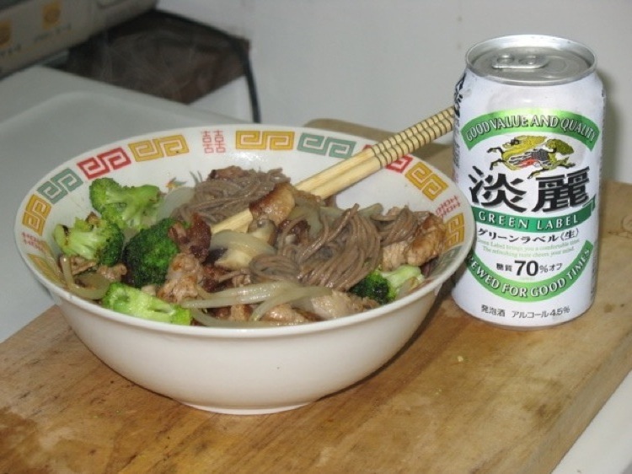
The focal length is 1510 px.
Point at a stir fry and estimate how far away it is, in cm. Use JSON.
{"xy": [245, 264], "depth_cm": 64.7}
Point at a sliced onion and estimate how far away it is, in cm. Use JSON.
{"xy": [240, 295], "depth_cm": 62.0}
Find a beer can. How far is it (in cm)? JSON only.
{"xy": [528, 179], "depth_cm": 63.5}
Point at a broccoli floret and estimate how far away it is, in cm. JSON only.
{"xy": [143, 305], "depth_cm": 61.0}
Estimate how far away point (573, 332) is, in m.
0.68
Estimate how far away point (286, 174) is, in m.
0.72
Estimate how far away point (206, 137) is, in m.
0.73
